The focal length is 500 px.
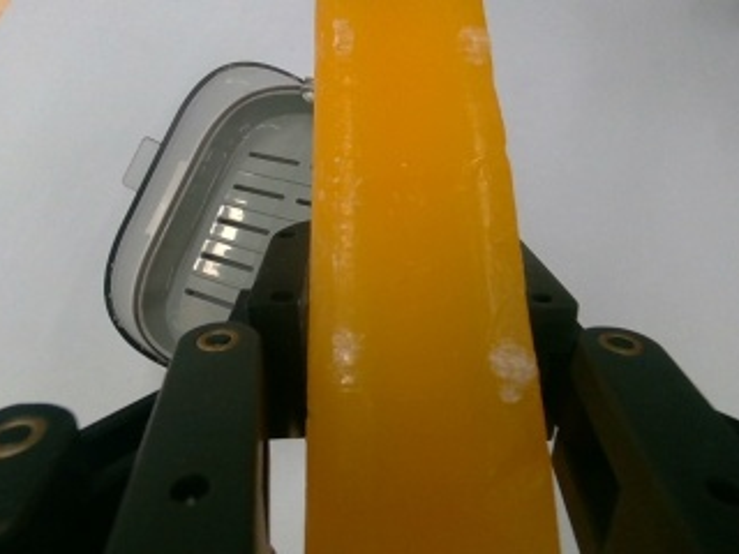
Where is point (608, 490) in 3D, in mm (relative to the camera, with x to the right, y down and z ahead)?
(33, 29, 69)

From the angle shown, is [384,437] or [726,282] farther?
[726,282]

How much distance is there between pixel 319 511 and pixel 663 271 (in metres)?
0.225

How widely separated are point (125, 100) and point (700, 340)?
304mm

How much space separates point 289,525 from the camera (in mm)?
207

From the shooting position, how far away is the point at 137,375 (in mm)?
222

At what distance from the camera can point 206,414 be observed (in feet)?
0.201

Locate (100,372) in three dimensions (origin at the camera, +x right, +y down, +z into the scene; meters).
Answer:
(-0.121, 0.043, 0.222)

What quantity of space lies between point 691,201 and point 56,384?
310 mm

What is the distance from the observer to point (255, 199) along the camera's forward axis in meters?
0.209

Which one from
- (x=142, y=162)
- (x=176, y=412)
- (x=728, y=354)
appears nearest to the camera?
(x=176, y=412)

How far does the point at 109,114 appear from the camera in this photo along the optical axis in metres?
0.256

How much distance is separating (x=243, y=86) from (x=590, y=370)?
18.0 centimetres

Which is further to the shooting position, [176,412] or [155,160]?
[155,160]

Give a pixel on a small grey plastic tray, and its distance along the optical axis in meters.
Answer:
(204, 248), 0.205 meters

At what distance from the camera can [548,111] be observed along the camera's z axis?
0.255 m

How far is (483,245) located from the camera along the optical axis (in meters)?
0.081

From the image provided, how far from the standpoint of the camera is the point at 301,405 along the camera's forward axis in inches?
3.33
